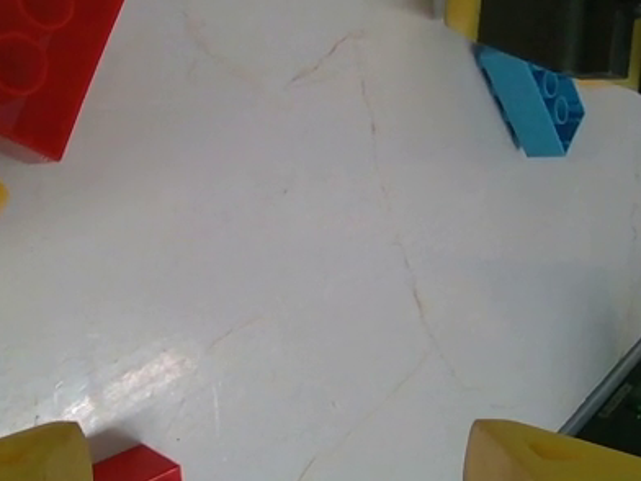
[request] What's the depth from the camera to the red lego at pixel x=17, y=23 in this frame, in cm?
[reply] 12.9
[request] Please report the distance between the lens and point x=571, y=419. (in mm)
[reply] 391
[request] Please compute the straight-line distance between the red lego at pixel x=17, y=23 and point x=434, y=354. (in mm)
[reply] 213
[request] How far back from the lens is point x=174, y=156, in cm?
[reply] 18.3
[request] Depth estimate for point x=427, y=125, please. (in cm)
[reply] 27.0
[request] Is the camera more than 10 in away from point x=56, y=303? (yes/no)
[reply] no
